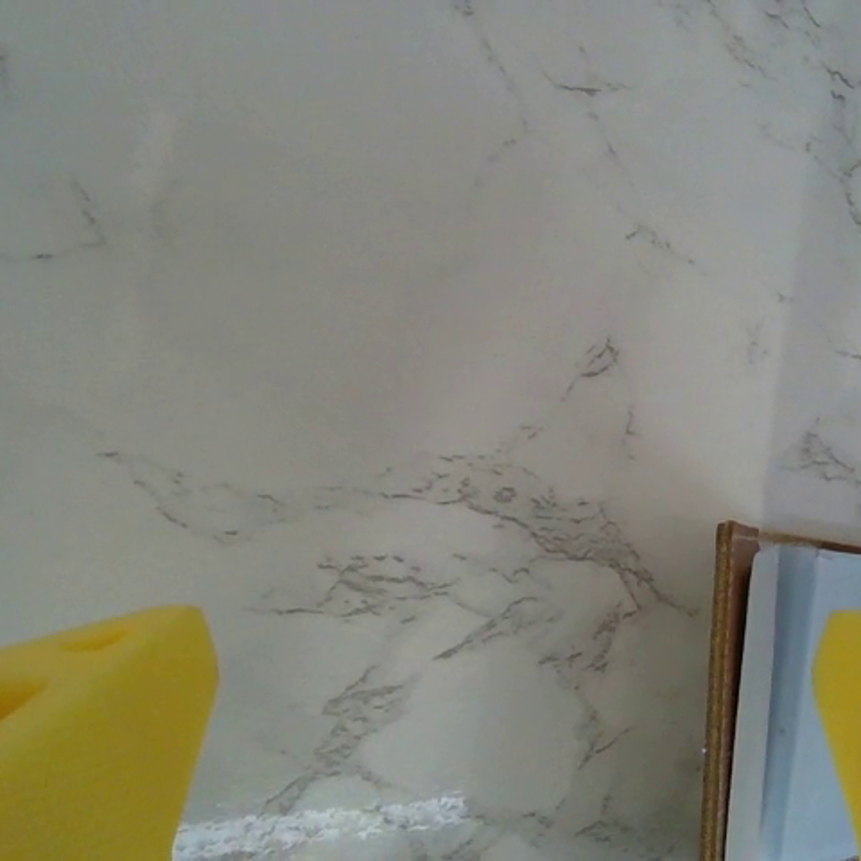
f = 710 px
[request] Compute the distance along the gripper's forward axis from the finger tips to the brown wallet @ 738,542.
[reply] 4 inches.
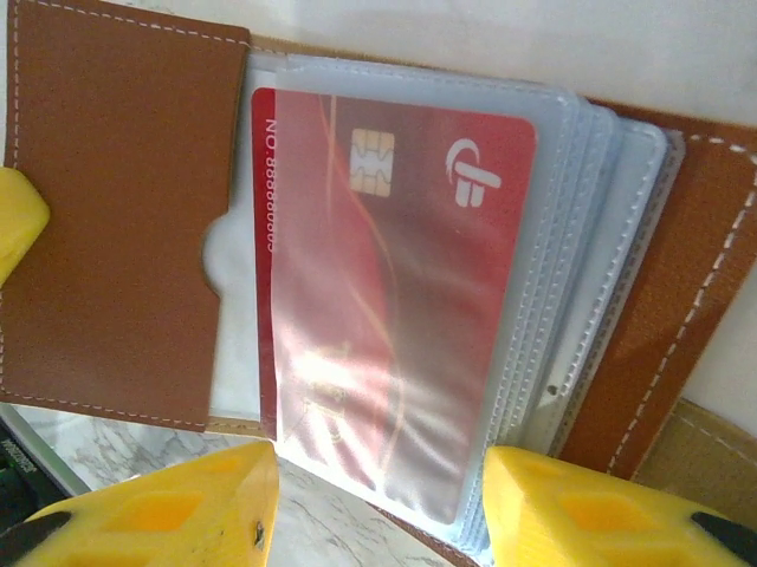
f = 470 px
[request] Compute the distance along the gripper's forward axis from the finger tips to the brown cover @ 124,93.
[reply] 2 inches.
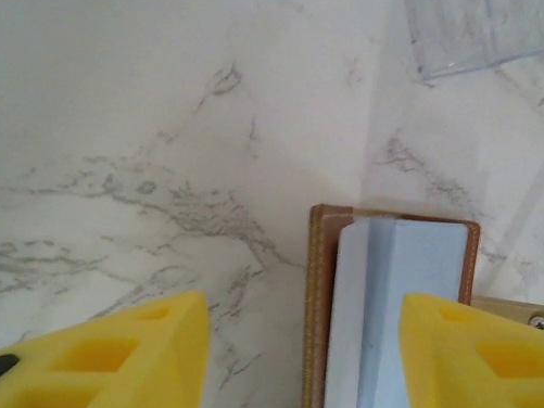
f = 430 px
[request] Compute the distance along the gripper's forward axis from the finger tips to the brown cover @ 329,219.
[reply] 3 inches.
